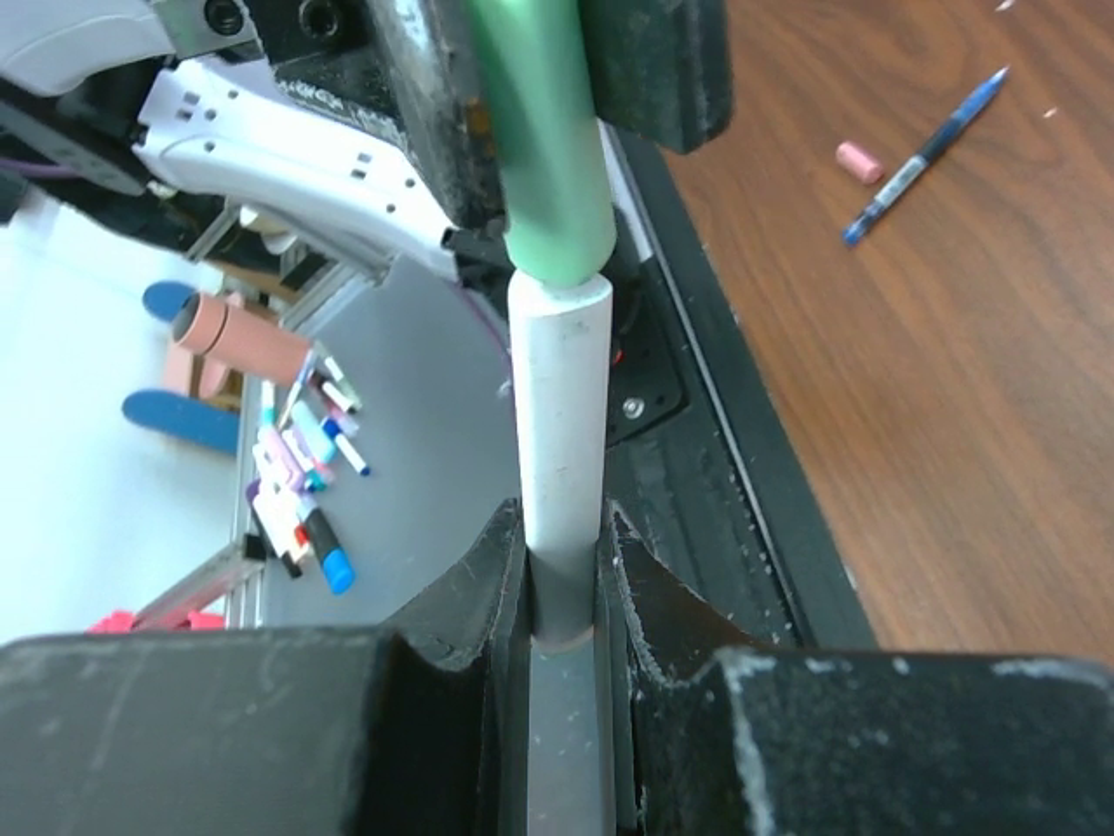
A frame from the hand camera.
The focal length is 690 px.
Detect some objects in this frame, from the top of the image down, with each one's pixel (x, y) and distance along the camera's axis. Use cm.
blue pen: [959, 121], 38.0 cm
pink pen cap: [850, 155], 41.5 cm
colored marker: [328, 389], 72.4 cm
colored marker: [268, 397], 81.5 cm
colored marker: [305, 422], 73.3 cm
colored marker: [331, 427], 69.6 cm
colored marker: [268, 471], 73.8 cm
colored marker: [315, 481], 68.1 cm
colored marker: [284, 500], 69.9 cm
colored marker: [268, 523], 69.7 cm
colored marker: [338, 572], 59.8 cm

